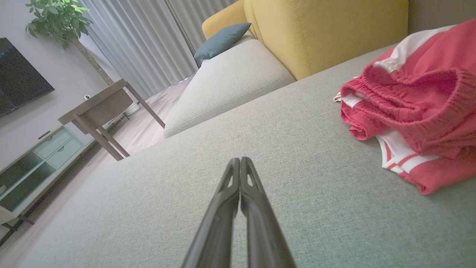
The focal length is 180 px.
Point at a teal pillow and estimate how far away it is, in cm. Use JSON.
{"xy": [221, 41], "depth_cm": 156.2}
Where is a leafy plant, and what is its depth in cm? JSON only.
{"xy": [60, 18], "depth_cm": 241.4}
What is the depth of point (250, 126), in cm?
34.9
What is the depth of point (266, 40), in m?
1.11
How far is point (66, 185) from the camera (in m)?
1.92
